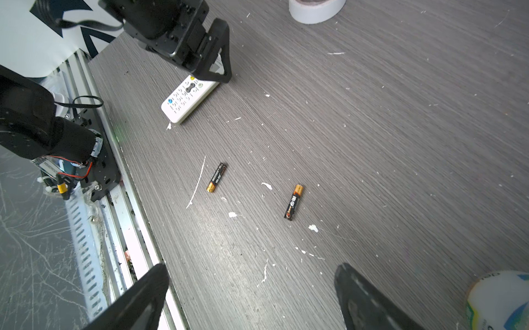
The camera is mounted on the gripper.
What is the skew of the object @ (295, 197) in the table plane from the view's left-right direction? 66 deg.
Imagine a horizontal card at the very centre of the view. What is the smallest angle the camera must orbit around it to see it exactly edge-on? 69 deg.
